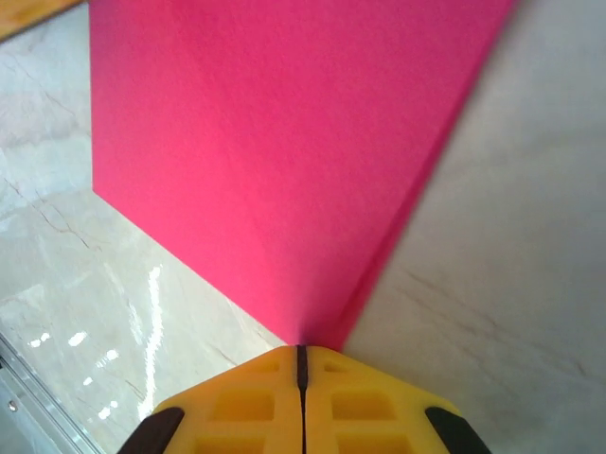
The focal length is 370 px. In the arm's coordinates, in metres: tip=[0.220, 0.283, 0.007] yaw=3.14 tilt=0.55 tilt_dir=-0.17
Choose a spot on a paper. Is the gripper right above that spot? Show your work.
Paper: pixel (270, 132)
Where the gripper would land: (307, 365)
Offset right in the image ≈ -0.007 m
Offset up in the image ≈ 0.057 m
Image right, in the arm's axes = (cos(yaw), sin(yaw)) = (cos(3.14), sin(3.14)) = (-1.000, 0.002)
Image up, in the arm's axes = (-sin(yaw), cos(yaw)) = (-0.002, -1.000)
Move = offset right · image right + offset up · image up = -0.007 · (-1.000, 0.002) + 0.057 · (-0.002, -1.000) = (0.007, -0.057) m
Goal = tip + move = (0.220, 0.283) + (0.007, -0.057) = (0.227, 0.226) m
Length of the move = √(0.007² + (-0.057)²) = 0.057 m
Lined up (within 0.02 m)? 0.057 ≥ 0.02, so no
